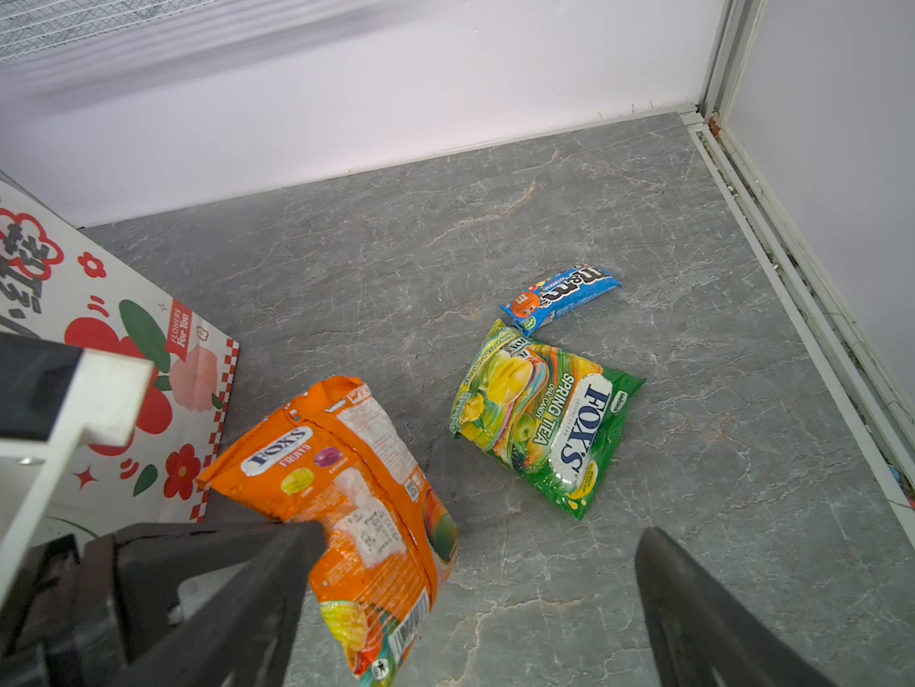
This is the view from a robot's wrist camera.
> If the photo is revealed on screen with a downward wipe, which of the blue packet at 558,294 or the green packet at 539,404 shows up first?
the blue packet
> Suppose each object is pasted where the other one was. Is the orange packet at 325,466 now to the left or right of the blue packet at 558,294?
right
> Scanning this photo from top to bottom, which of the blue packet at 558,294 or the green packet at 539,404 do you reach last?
the green packet
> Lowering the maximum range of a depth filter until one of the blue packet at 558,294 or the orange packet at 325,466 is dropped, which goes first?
the blue packet
